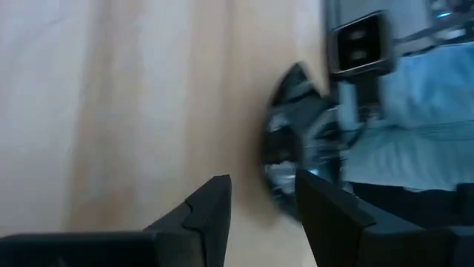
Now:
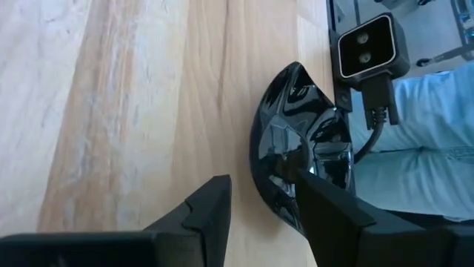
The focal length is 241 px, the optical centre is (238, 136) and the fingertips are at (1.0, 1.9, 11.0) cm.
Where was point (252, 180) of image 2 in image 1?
[255, 173]
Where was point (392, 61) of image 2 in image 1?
[382, 61]
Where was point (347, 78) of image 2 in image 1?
[339, 74]
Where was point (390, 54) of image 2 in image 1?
[380, 53]
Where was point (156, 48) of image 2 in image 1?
[162, 50]
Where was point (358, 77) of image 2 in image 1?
[349, 73]
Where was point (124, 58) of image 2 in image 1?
[131, 63]
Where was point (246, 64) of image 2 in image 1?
[250, 63]
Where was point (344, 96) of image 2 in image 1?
[334, 89]
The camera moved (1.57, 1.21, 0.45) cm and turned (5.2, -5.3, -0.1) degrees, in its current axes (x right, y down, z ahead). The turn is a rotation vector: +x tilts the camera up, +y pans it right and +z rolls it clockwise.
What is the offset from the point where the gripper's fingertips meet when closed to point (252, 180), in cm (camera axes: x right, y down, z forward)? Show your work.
Match in image 1: (255, 173)
Lens distortion: small
With the camera's turn undone = (255, 173) rotated by (-5.2, 5.3, 0.1) degrees = (278, 196)
Disparity in x = 278 − 252 = 26 px
Pixels from centre = 278 − 238 = 40 px
Depth = (focal length × move right − pixels from centre × move ahead) ÷ disparity = (241 × 1.57 − 40 × 0.45) ÷ 26 = (378.37 − 18) ÷ 26 = 360.37 ÷ 26 = 13.9 cm
Right of the camera = (x − centre x) × depth ÷ focal length = (252 − 238) × 13.9 ÷ 241 = 0.8 cm
Down from the camera = (y − centre y) × depth ÷ focal length = (180 − 136) × 13.9 ÷ 241 = 2.5 cm
Offset = (right, down, depth) − fingertips = (0.8, 2.5, 13.9) − (1.0, 1.9, 11.0) = (-0.2, 0.6, 2.9) cm
Would the fingertips close on that exact spot? no
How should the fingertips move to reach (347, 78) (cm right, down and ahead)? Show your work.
Match in image 1: (339, 74)
Lens distortion: small
With the camera's turn undone = (339, 74) rotated by (-5.2, 5.3, 0.1) degrees = (364, 95)
Disparity in x = 364 − 347 = 17 px
Pixels from centre = 364 − 238 = 126 px
Depth = (focal length × move right − pixels from centre × move ahead) ÷ disparity = (241 × 1.57 − 126 × 0.45) ÷ 17 = (378.37 − 56.7) ÷ 17 = 321.67 ÷ 17 = 18.9 cm
Right of the camera = (x − centre x) × depth ÷ focal length = (347 − 238) × 18.9 ÷ 241 = 8.5 cm
Down from the camera = (y − centre y) × depth ÷ focal length = (78 − 136) × 18.9 ÷ 241 = -4.5 cm
Offset = (right, down, depth) − fingertips = (8.5, -4.5, 18.9) − (1.0, 1.9, 11.0) = (7.5, -6.4, 7.9) cm
Would the fingertips close on that exact spot? no
